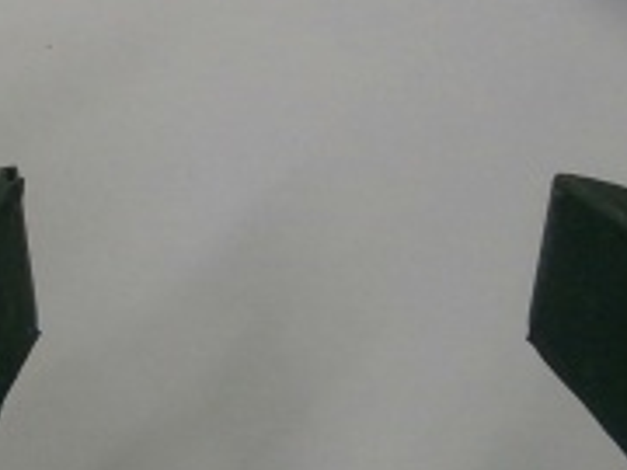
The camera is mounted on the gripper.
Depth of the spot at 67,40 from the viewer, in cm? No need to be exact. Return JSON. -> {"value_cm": 20}
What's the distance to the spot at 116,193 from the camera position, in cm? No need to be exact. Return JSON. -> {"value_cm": 18}
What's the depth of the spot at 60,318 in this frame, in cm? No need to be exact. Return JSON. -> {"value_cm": 16}
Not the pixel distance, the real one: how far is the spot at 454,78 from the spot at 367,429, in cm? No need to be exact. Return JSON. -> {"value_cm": 11}
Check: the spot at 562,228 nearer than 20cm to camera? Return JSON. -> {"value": true}
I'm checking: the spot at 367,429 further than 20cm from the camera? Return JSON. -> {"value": false}
